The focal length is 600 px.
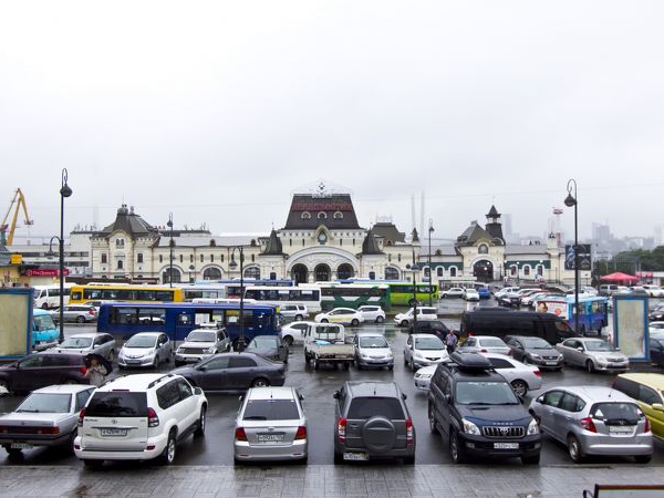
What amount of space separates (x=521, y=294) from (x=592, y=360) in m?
38.7

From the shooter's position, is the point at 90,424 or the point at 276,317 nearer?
the point at 90,424

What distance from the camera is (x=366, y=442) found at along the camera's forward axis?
1118 centimetres

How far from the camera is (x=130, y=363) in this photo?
23.4 m

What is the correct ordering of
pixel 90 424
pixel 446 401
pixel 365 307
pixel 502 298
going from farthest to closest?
pixel 502 298
pixel 365 307
pixel 446 401
pixel 90 424

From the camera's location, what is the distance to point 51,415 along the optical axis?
12.3 metres

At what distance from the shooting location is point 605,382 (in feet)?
71.5

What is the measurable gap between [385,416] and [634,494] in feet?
16.8

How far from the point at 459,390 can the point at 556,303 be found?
29.7 m

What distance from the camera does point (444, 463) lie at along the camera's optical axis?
12.0m

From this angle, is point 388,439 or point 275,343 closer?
point 388,439

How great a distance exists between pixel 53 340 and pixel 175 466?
67.5 ft

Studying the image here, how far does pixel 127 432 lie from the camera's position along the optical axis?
10821mm

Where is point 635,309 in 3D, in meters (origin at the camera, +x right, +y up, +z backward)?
(12.89, -2.57, -25.53)

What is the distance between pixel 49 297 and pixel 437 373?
141 feet

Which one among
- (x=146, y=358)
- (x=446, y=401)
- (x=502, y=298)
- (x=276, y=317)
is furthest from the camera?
(x=502, y=298)

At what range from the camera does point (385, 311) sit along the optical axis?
5437cm

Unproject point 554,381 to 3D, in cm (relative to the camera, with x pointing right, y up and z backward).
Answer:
(817, -485, -2200)

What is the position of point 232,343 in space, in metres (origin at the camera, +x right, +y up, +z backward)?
(-5.13, -4.91, -30.81)

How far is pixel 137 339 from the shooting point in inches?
969

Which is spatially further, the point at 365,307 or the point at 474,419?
the point at 365,307

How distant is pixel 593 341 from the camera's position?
81.9 ft

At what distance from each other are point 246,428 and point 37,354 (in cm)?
1089
